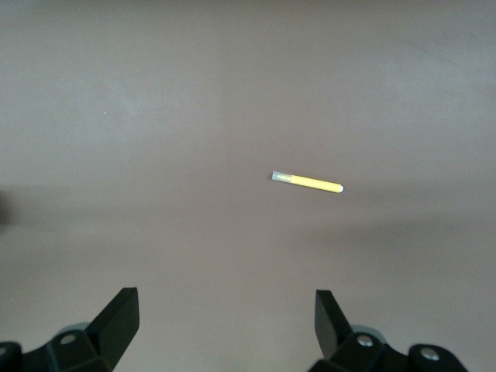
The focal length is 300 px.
1. Ignoring left-right and up-down, how far ahead of the fingers along the gripper's pointing direction is the yellow pen? Tell me briefly.
15.4 in ahead.
2. Gripper-to-yellow pen alignment offset, please. Answer in a sentence.
Correction is 4.7 in to the right and 1.0 in up.
